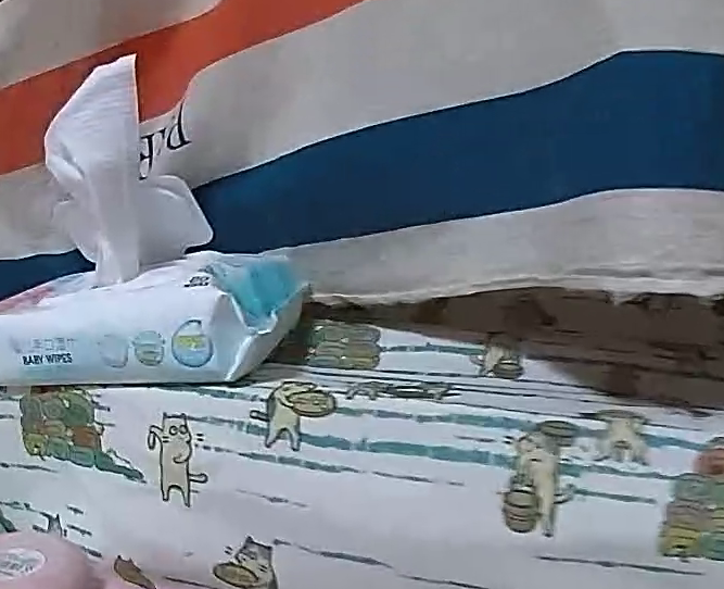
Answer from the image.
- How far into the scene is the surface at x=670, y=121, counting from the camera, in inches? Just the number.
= 10.5
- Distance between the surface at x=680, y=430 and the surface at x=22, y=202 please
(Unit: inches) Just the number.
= 18.6
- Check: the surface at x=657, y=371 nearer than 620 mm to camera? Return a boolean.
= true
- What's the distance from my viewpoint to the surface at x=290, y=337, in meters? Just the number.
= 0.463
